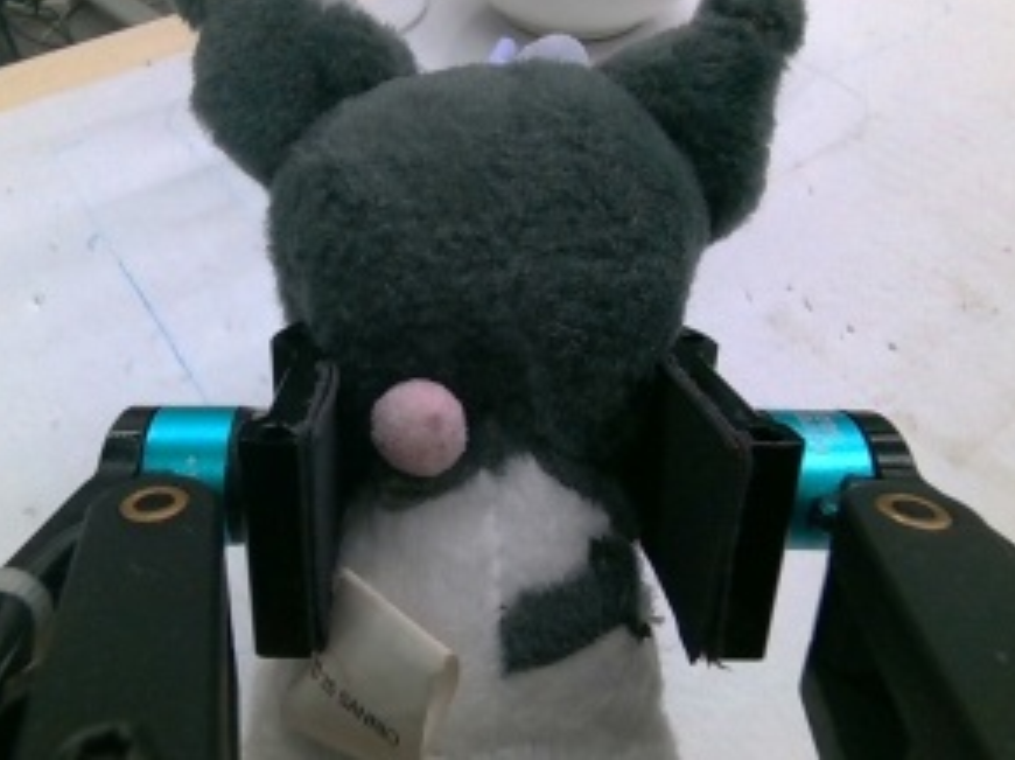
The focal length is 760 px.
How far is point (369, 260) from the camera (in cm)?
8.2
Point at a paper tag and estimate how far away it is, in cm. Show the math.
Location: (369, 698)
Endpoints: (324, 652), (446, 704)
Size in the image = sqrt((446 - 324)^2 + (704 - 652)^2) = 133 px
Real size: about 1.4 cm
Depth = focal length * real size / size in the image = 760 * 1.4 / 133 = 8.0 cm
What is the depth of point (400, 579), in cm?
8.0
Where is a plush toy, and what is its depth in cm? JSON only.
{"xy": [502, 197], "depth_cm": 8.1}
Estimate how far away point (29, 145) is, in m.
0.342
